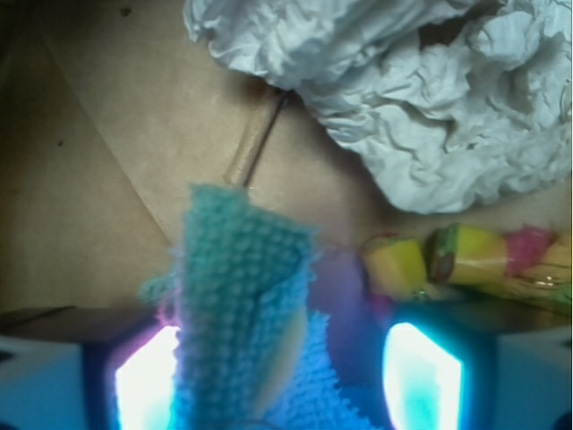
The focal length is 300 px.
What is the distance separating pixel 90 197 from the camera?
87mm
